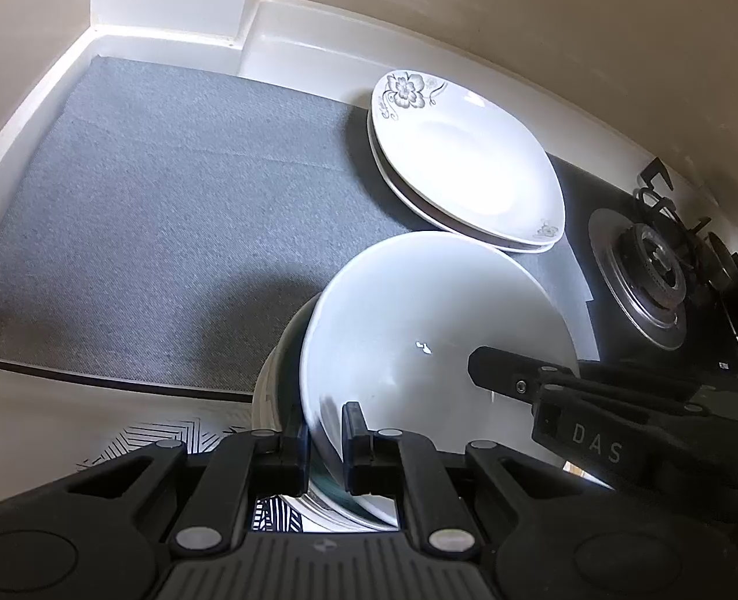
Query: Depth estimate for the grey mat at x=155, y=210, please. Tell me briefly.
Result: I'd say 291 mm.
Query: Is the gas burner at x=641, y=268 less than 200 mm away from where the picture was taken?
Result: no
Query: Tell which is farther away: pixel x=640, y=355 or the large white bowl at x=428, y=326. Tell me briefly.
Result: Pixel x=640, y=355, by depth.
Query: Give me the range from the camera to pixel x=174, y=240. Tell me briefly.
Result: It's 286 mm away.
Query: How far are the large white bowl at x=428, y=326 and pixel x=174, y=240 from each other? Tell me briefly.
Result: Around 194 mm.
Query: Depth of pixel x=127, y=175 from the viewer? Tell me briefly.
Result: Depth: 293 mm.
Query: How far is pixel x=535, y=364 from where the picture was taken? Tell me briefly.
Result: Maybe 173 mm.
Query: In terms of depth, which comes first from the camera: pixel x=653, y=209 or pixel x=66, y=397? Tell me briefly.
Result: Looks like pixel x=66, y=397.
